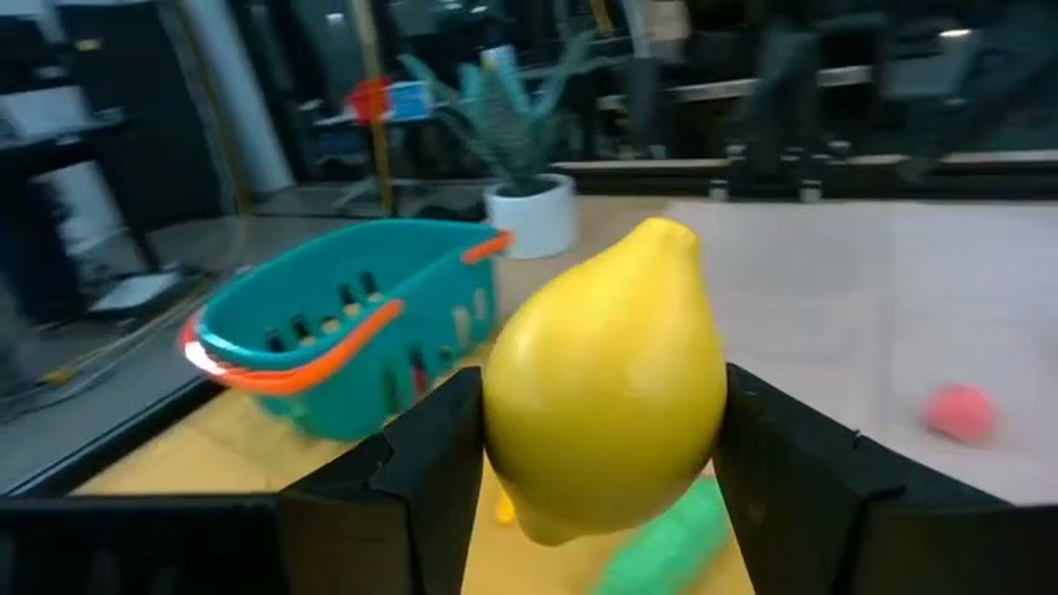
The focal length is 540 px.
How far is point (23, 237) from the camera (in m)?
2.635
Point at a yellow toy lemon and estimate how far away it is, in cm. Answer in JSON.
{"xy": [604, 369], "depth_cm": 8.4}
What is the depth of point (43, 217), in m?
2.672
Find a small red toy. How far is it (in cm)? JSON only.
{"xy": [961, 407], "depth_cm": 29.4}
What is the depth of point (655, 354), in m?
0.085
